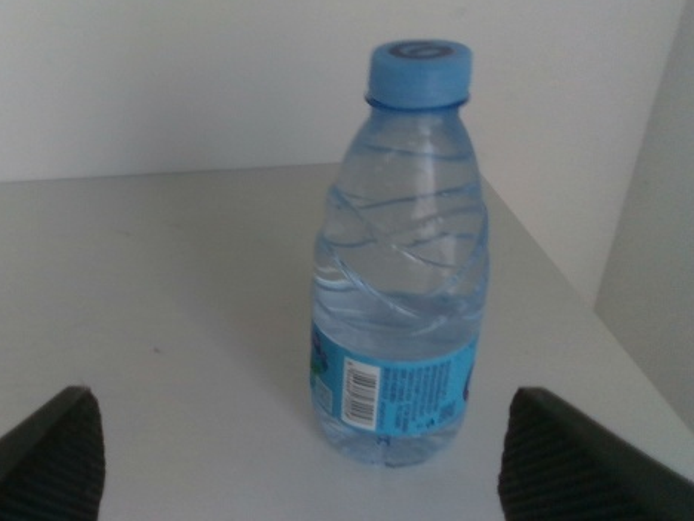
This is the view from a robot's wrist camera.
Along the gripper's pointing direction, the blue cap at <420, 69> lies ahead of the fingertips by 116 mm.
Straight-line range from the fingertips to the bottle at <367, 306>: 121 mm.
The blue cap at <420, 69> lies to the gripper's right.
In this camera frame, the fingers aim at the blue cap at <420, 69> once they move up.
